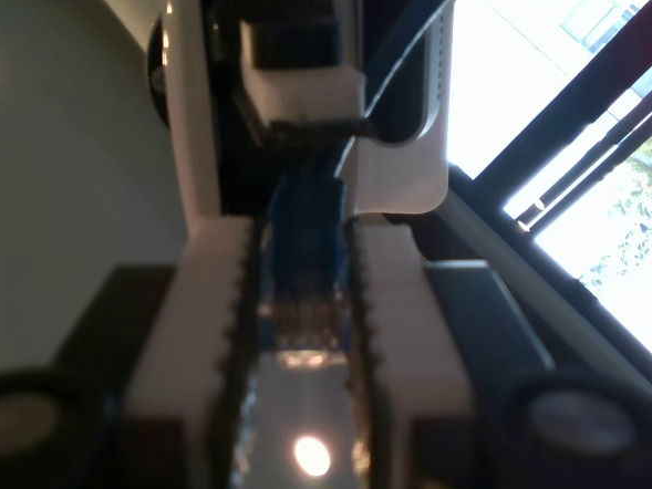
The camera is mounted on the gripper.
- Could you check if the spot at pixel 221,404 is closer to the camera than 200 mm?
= Yes.
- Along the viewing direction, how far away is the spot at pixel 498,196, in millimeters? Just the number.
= 2670
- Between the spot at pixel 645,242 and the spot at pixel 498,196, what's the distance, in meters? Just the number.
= 0.577
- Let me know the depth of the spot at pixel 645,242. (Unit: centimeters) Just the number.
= 262.9
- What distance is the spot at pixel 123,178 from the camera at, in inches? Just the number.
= 86.1
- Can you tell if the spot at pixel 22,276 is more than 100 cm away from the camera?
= Yes.
